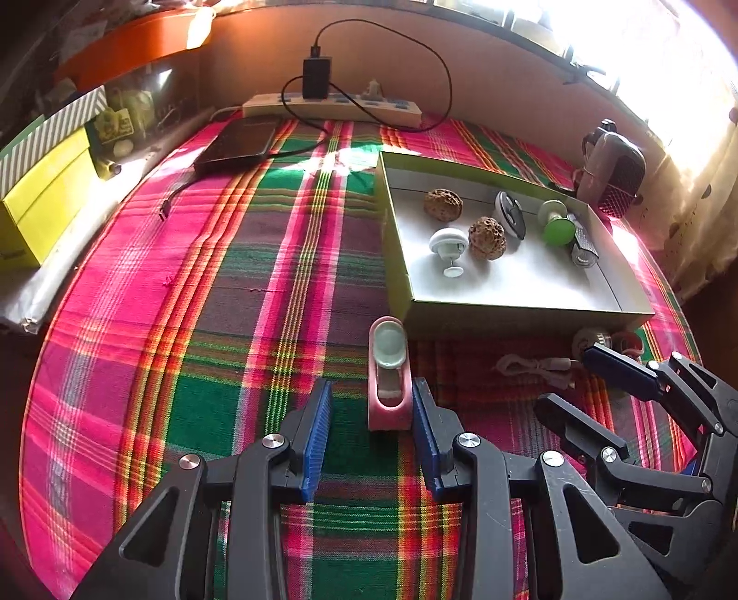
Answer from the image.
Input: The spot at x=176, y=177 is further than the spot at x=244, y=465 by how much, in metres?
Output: 0.148 meters.
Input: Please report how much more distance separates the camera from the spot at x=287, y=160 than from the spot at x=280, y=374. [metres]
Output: 0.110 meters.
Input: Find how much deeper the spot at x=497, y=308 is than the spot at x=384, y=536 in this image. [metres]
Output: 0.031 meters.
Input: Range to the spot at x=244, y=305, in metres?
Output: 0.149 meters.
